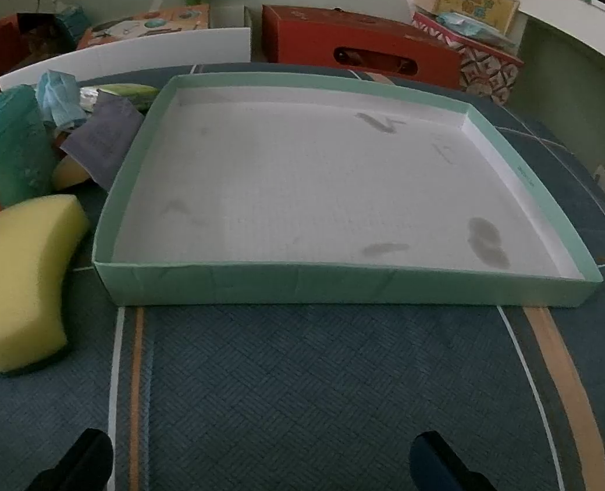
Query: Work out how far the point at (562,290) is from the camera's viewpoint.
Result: Approximately 17.3 centimeters.
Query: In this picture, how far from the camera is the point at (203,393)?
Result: Around 12.8 centimeters.
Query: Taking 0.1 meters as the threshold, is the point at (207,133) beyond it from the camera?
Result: Yep.
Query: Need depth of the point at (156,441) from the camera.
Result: It's about 11.1 centimeters away.
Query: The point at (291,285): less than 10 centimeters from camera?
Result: Nope.
